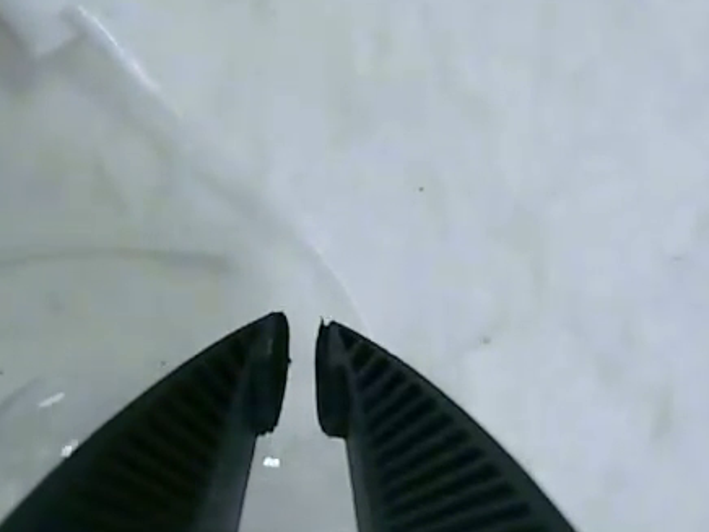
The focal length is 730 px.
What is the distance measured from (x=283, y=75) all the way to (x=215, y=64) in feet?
0.047

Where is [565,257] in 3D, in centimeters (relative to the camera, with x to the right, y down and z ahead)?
(4.7, -0.2, 16.6)

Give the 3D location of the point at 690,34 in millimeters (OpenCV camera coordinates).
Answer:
(75, -51, 165)

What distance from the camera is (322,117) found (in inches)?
6.17

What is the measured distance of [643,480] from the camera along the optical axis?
17.1cm

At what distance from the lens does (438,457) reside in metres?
0.099

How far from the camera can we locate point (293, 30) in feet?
0.510

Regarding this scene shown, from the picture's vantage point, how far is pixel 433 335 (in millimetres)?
163

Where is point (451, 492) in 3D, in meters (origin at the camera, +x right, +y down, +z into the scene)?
(0.012, 0.029, 0.093)

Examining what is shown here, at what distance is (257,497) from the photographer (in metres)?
0.162

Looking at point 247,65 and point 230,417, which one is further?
point 247,65

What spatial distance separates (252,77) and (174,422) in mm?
80

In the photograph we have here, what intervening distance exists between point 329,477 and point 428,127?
3.17 inches

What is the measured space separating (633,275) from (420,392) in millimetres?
78

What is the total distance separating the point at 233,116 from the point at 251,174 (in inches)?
0.50

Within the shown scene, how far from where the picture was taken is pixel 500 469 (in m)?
0.097

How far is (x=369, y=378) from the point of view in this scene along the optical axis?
118mm

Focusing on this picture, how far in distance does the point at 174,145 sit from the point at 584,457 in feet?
0.377

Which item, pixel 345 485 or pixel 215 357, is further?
pixel 345 485

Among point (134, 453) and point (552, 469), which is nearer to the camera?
point (134, 453)

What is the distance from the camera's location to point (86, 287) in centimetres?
15.3
